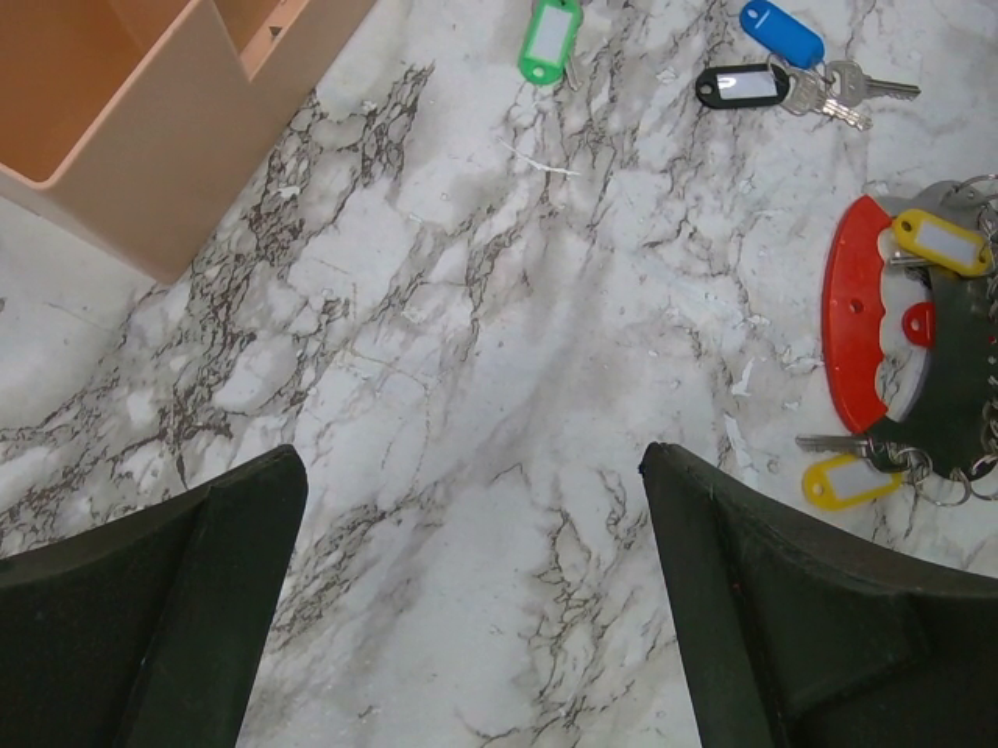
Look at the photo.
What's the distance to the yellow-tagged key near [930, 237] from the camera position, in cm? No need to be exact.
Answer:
30 cm
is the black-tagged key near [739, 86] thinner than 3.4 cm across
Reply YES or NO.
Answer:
YES
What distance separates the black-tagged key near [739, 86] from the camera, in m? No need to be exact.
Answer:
0.30 m
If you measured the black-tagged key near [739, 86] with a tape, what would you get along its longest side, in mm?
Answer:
48 mm
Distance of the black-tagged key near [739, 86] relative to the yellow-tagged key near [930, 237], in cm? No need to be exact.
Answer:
12 cm
